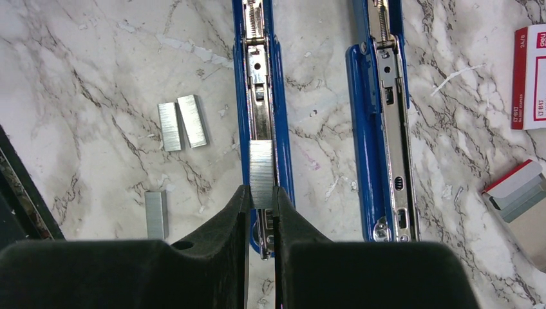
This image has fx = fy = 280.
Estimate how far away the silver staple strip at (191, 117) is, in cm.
19.2
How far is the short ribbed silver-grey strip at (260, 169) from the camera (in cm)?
14.8
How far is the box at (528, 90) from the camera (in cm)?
18.2
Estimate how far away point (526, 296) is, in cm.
21.6
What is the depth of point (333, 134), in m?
0.20
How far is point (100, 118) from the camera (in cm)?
19.7
